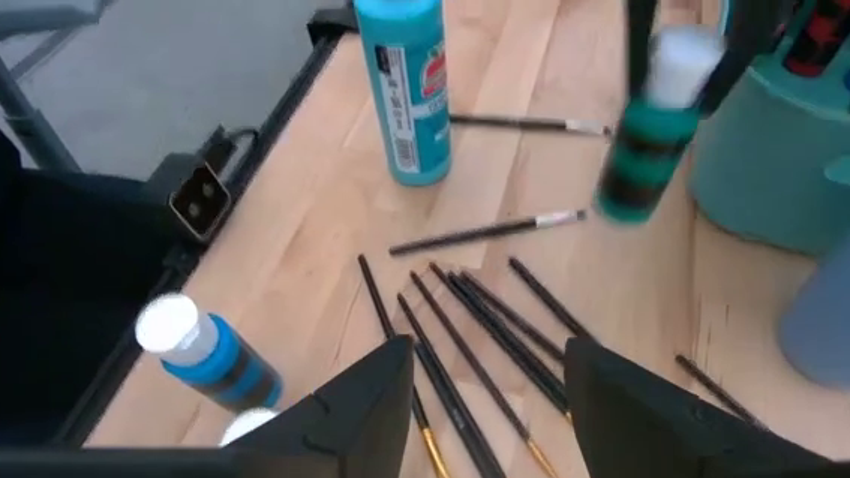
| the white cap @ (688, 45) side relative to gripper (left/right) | right |
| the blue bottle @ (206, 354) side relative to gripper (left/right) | left |
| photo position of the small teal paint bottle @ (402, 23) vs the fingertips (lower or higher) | higher |
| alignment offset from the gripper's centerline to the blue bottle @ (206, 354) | left by 12.4 centimetres, down by 5.7 centimetres |
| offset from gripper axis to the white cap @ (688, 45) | right by 8.0 centimetres, up by 7.3 centimetres |
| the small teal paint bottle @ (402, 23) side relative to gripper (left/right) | left |
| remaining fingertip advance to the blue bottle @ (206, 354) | 9.8 centimetres |
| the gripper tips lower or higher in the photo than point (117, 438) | higher |
